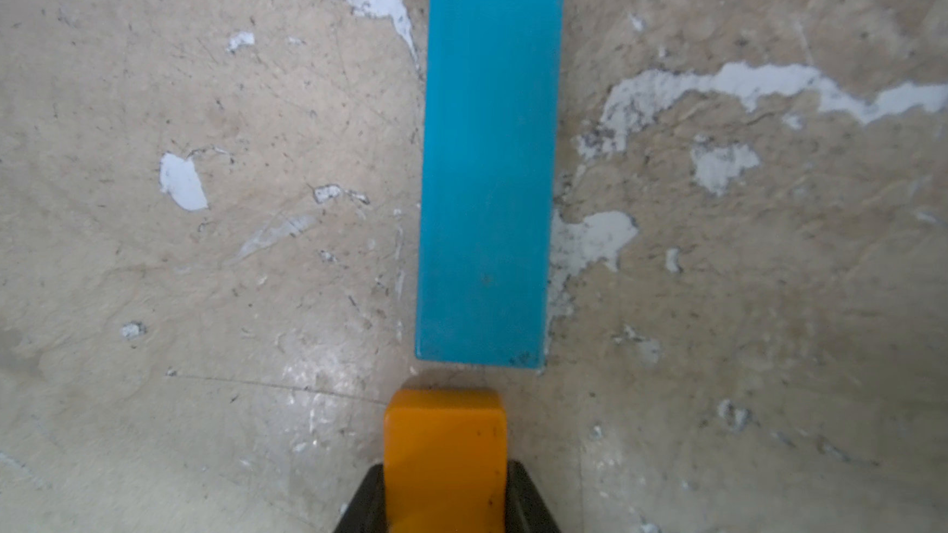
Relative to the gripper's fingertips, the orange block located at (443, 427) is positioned 0.00 metres to the left, 0.02 metres up and 0.00 metres back.
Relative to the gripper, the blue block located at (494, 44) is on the right.
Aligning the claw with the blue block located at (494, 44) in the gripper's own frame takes 0.01 metres to the right and 0.09 metres up.
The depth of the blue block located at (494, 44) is 0.08 metres.
